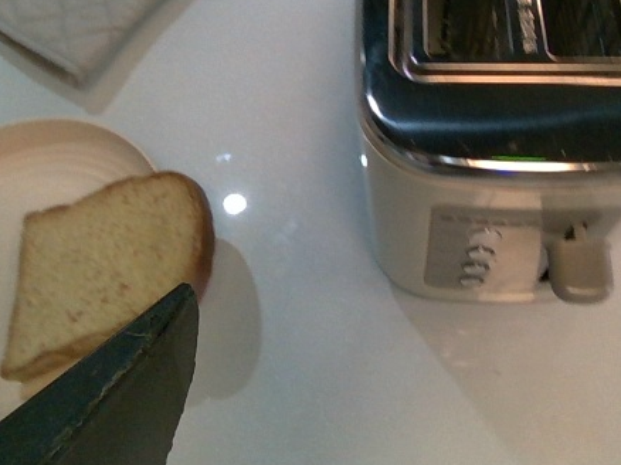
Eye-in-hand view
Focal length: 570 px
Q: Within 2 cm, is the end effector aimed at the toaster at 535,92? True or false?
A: false
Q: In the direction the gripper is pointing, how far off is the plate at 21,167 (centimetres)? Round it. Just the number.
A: 30
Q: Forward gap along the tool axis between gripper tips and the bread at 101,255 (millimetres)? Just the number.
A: 205
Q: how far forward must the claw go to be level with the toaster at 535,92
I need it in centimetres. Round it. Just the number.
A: 14
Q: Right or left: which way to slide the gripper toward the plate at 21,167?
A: left
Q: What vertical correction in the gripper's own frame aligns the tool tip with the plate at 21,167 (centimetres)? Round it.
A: down by 13
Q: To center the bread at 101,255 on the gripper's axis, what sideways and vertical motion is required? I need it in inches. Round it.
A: left by 7, then down by 6
